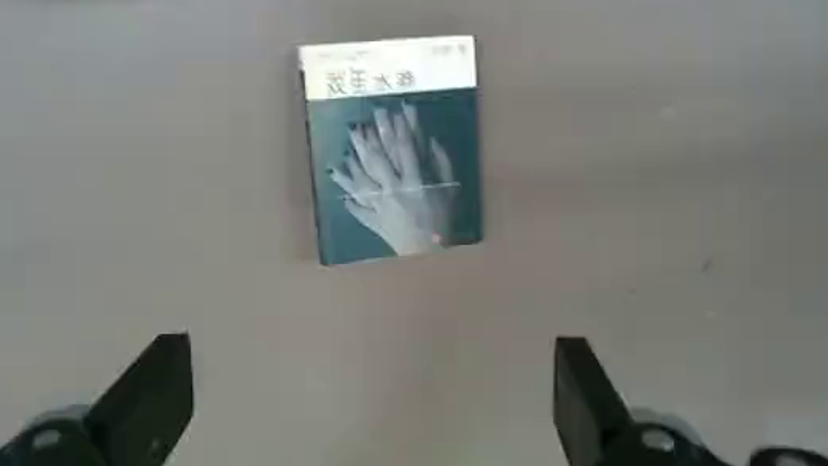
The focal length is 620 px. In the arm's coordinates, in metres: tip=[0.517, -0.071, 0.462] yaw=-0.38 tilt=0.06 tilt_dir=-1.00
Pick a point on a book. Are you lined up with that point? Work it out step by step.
Book: at (391, 104)
Going straight down, the gripper lands at: (387, 124)
Offset right in the picture ~ 0.005 m
Offset up in the picture ~ 0.019 m
Picture right, in the arm's axes = (cos(yaw), sin(yaw)) = (cos(-0.38), sin(-0.38)) = (0.929, -0.371)
Picture up, in the arm's axes = (-sin(yaw), cos(yaw)) = (0.371, 0.929)
Move = offset right * picture right + offset up * picture up = 0.005 * (0.929, -0.371) + 0.019 * (0.371, 0.929) = (0.012, 0.016) m
Target = tip + move = (0.517, -0.071) + (0.012, 0.016) = (0.529, -0.055) m
Length of the move = sqrt(0.012**2 + 0.016**2) = 0.02000 m
Lined up (within 0.02 m)? 0.02000 >= 0.02, so no
